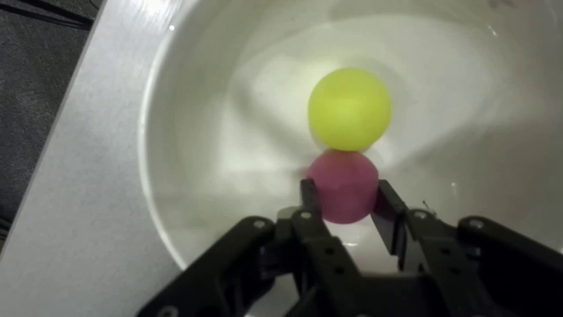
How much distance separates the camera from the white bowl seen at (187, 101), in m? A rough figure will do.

approximately 0.13 m

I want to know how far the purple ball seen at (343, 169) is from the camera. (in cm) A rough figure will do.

approximately 16 cm

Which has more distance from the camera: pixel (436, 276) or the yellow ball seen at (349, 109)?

the yellow ball seen at (349, 109)

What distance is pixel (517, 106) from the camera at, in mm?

approximately 143 mm

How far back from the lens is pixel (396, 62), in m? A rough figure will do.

approximately 0.16 m

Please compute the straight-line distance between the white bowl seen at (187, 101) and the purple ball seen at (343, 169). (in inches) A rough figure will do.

approximately 3 in

